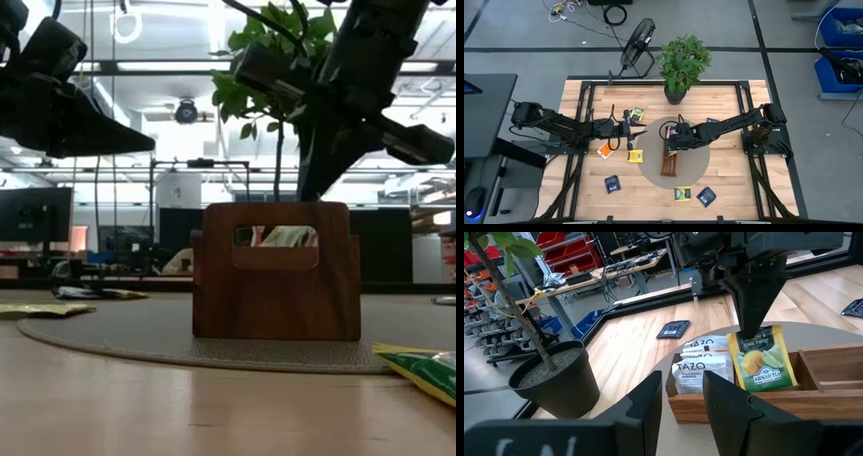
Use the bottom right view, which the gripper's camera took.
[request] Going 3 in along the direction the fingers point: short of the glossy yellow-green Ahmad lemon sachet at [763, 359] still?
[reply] yes
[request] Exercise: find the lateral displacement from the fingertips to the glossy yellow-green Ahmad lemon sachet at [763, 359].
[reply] right 0.104 m
